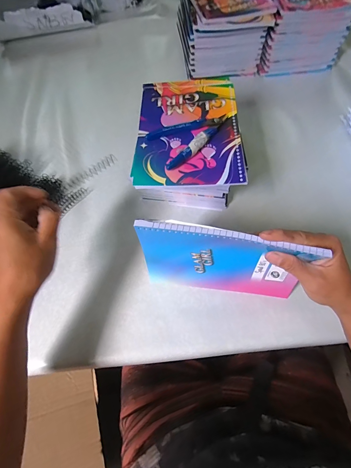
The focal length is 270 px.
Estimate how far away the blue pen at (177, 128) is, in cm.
38.3
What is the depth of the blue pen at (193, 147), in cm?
36.6
